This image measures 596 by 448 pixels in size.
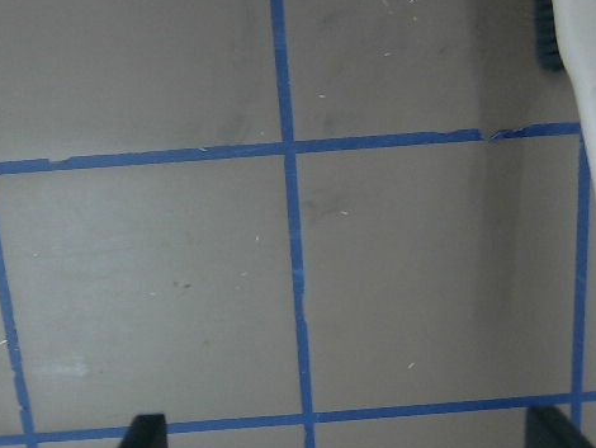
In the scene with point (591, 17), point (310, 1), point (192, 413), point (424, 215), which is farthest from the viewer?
point (192, 413)

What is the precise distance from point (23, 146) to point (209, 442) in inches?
11.59

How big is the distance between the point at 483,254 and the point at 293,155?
0.582 ft

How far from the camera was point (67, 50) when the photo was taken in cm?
44.1

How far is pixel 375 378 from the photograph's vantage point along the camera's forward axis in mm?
511

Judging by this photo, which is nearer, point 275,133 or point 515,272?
point 275,133

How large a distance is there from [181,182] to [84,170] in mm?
77

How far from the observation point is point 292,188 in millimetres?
470

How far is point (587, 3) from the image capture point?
1.284 feet

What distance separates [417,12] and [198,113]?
0.184m

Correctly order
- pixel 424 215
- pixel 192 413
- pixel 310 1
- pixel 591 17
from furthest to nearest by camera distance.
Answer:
pixel 192 413 → pixel 424 215 → pixel 310 1 → pixel 591 17

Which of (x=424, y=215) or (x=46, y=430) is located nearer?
(x=424, y=215)

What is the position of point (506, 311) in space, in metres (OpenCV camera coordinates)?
(0.176, 0.074, 0.499)

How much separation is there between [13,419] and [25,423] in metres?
0.011

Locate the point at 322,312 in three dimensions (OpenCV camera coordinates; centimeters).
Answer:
(2.1, 7.4, 49.6)

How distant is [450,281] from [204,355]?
0.711ft

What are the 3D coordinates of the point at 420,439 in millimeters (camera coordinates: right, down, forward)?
(109, 191, 527)

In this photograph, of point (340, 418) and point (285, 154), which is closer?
point (285, 154)

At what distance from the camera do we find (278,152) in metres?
0.463

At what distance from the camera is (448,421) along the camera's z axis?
52.3cm

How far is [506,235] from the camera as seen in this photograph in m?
0.483

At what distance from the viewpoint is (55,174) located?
46.3cm

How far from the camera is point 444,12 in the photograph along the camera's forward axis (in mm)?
440
